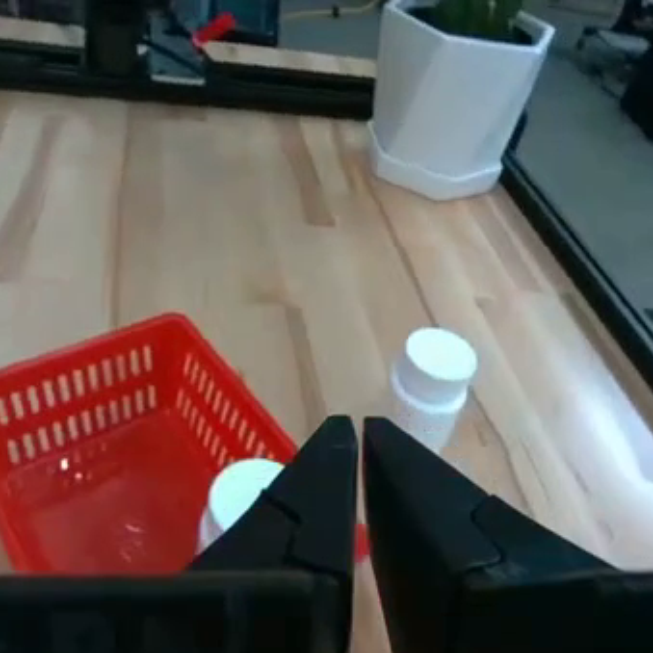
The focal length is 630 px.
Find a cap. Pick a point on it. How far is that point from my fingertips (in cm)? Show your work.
Where the fingertips would meet: at (373, 451), depth ≈ 10.9 cm
Cap: at (438, 365), depth ≈ 29.8 cm
Ahead = object depth - fingertip depth = 29.8 - 10.9 = 18.9 cm
Right of the fingertips ≈ 4.9 cm
Down from the fingertips ≈ -0.9 cm
Straight-line distance = sqrt(ahead^2 + right^2 + down^2) = sqrt(18.9^2 + 4.9^2 + (-0.9)^2) = 19.5 cm
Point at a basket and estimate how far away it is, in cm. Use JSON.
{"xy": [99, 430], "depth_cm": 31.4}
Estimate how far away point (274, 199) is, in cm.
51.6
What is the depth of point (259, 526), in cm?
6.7
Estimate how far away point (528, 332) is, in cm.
44.4
